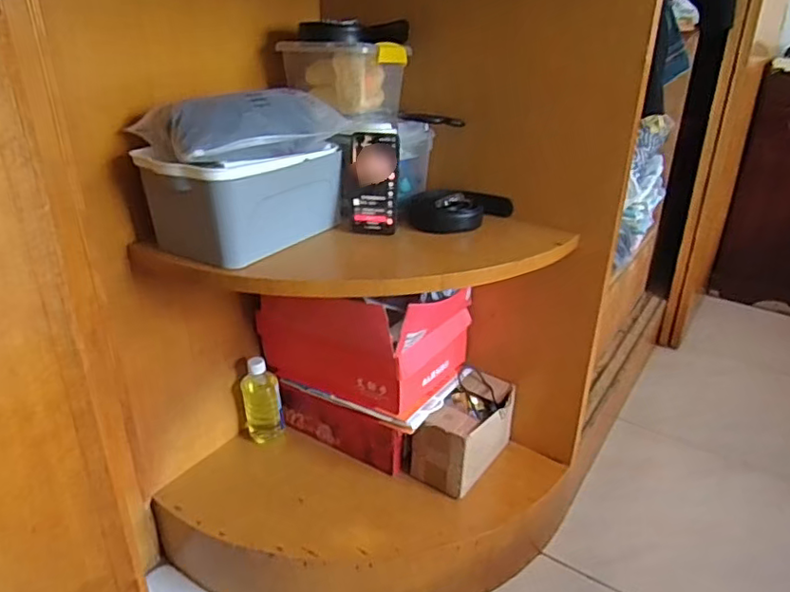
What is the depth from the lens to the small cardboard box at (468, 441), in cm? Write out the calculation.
Edge pixels: (506, 381), (424, 483)
Actual span across the line of sight ~ 23.8 cm
Span in the image = sqrt((506 - 424)**2 + (483 - 381)**2) = 131 px
Focal length ~ 580 px
Depth = focal length * actual span / span in the image = 580 * 23.8 / 131 = 105.4 cm
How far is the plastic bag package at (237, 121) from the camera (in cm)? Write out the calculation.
Edge pixels: (126, 132), (337, 111)
Actual span across the line of sight ~ 30.0 cm
Span in the image = sqrt((337 - 126)**2 + (132 - 111)**2) = 212 px
Depth = focal length * actual span / span in the image = 580 * 30.0 / 212 = 82.1 cm
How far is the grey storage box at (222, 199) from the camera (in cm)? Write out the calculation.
Edge pixels: (148, 209), (338, 207)
Actual span across the line of sight ~ 27.6 cm
Span in the image = sqrt((338 - 148)**2 + (209 - 207)**2) = 190 px
Depth = focal length * actual span / span in the image = 580 * 27.6 / 190 = 84.3 cm
